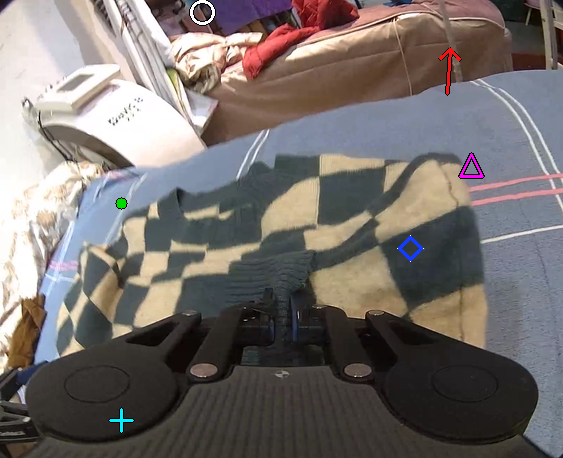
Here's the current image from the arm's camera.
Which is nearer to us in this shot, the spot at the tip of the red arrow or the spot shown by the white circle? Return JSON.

{"result": "spot at the tip of the red arrow"}

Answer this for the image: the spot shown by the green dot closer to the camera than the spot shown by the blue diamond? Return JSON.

{"result": false}

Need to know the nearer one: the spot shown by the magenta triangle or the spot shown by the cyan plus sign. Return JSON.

{"result": "spot shown by the cyan plus sign"}

